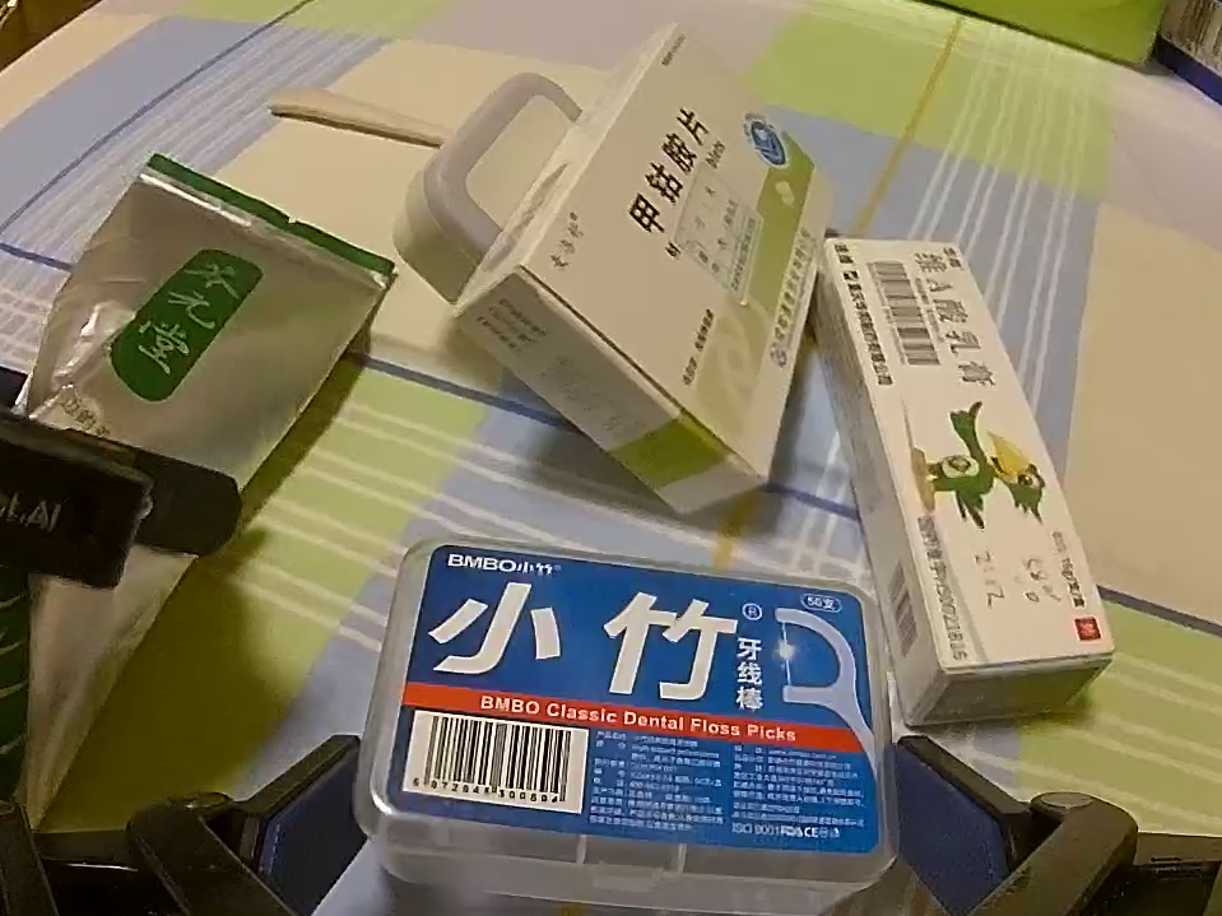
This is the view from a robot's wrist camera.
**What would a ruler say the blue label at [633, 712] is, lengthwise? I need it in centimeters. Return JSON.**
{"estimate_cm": 6.7}

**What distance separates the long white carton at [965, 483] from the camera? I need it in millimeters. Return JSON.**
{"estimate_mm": 191}

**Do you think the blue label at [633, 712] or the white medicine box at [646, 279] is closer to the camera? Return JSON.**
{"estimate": "blue label"}

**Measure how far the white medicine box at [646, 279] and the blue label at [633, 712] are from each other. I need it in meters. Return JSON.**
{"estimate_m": 0.100}

